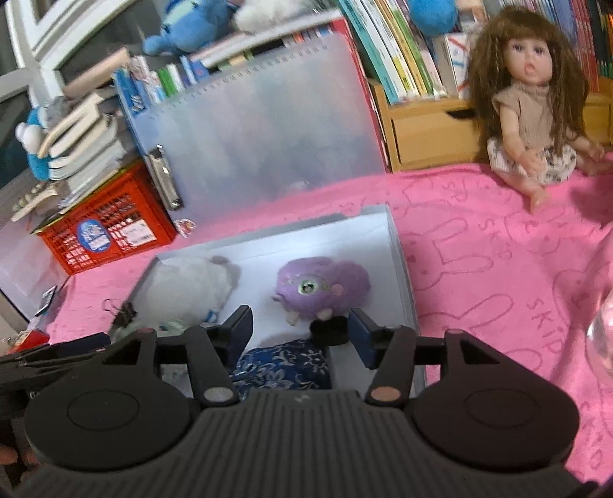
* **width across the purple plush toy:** 7.6 cm.
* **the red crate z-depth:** 43.2 cm.
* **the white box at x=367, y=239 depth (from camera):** 28.4 cm.
